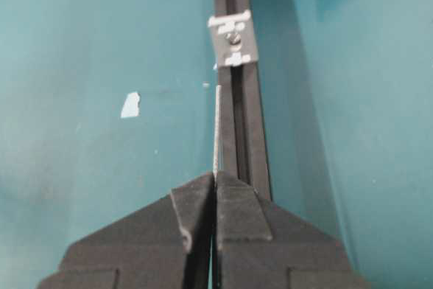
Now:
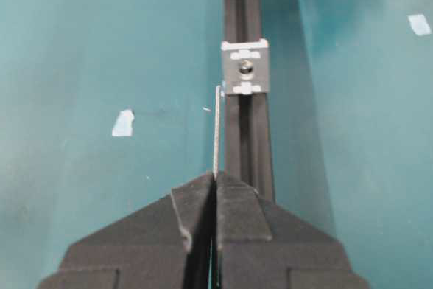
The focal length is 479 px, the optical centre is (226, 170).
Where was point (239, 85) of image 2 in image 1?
[230, 56]
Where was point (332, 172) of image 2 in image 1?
[327, 132]
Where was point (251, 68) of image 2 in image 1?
[239, 40]
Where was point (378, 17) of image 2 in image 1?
out of view
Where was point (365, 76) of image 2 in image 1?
[355, 38]
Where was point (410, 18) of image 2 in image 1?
out of view
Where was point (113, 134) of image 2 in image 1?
[122, 116]
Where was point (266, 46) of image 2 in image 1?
[249, 17]
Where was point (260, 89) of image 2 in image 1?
[249, 59]
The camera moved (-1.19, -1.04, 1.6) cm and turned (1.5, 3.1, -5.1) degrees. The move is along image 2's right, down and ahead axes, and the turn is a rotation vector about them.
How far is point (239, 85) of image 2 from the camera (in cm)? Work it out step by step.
In image 1: (230, 56)
Lens distortion: small
With the camera's turn undone = (230, 56) rotated by (-1.5, -3.1, 5.1) degrees = (214, 69)
Parallax in x = 214 − 239 = -25 px
Pixels from centre = 214 − 226 = -12 px
Depth = (focal length × move right − pixels from centre × move ahead) ÷ parallax = (479 × (-1.19) − (-12) × 1.6) ÷ (-25) = (-570.01 − (-19.2)) ÷ (-25) = -550.81 ÷ (-25) = 22.0 cm
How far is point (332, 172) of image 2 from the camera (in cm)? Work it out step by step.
In image 1: (327, 132)
Lens distortion: small
With the camera's turn undone = (327, 132) rotated by (-1.5, -3.1, 5.1) degrees = (302, 153)
Parallax in x = 302 − 332 = -30 px
Pixels from centre = 302 − 226 = 76 px
Depth = (focal length × move right − pixels from centre × move ahead) ÷ parallax = (479 × (-1.19) − 76 × 1.6) ÷ (-30) = (-570.01 − 121.6) ÷ (-30) = -691.61 ÷ (-30) = 23.1 cm
